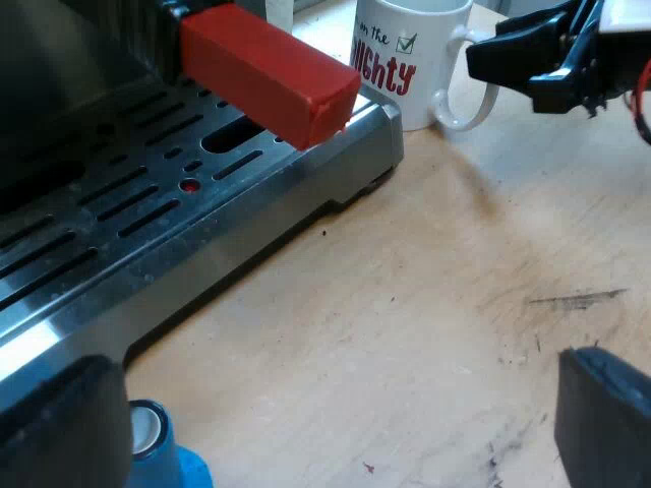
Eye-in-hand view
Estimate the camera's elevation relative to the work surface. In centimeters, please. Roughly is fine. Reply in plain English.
The camera is at 27 cm.

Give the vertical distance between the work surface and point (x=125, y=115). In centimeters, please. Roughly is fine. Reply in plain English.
Its height is 6 cm.

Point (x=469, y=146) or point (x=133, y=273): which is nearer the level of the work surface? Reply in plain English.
It's point (x=469, y=146).

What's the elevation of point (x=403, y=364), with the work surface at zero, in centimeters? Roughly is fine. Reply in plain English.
It's 0 cm up.

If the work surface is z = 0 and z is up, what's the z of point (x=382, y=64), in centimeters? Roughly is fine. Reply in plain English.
Its height is 5 cm.

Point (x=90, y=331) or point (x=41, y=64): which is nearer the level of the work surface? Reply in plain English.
Point (x=90, y=331) is lower.

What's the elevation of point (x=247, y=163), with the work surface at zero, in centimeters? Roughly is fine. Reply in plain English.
It's 6 cm up.

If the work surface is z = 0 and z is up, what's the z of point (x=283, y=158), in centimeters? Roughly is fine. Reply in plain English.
It's 6 cm up.

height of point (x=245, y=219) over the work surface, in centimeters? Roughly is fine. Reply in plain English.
Its height is 5 cm.

